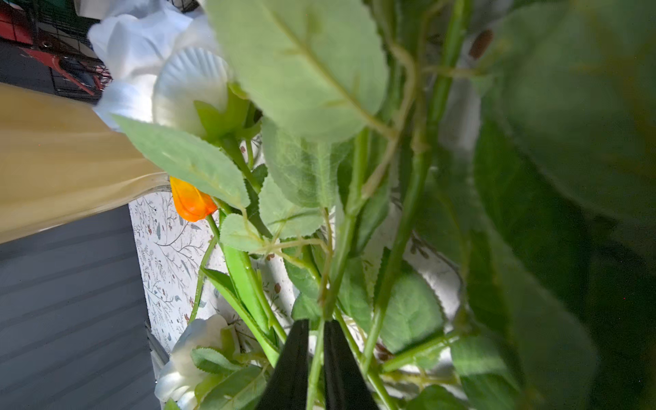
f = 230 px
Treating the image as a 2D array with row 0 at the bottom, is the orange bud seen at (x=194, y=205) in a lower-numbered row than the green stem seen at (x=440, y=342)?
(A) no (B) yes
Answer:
A
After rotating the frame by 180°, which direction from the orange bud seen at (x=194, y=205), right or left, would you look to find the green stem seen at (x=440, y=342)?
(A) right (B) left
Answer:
B
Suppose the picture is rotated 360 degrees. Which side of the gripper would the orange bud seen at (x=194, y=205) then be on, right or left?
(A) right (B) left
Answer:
B
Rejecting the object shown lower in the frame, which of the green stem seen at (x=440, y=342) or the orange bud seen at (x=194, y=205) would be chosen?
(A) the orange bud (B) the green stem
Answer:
A
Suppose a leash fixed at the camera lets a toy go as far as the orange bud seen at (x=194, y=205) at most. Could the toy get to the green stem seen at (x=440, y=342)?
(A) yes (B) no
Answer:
A
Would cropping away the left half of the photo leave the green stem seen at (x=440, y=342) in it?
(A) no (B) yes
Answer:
B
